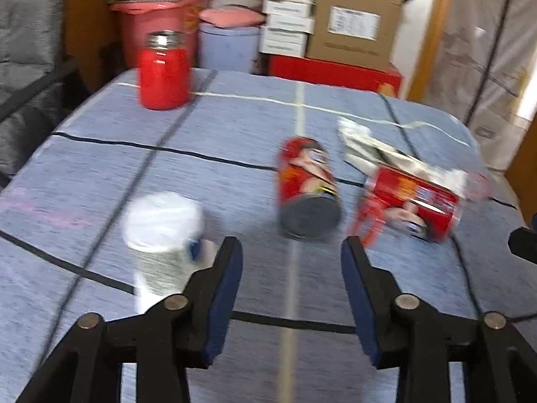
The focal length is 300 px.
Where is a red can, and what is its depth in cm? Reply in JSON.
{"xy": [310, 206], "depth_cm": 22.2}
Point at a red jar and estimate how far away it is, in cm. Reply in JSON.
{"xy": [164, 70], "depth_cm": 36.3}
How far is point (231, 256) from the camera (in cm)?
10.5
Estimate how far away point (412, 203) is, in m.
0.239
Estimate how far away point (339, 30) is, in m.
0.769
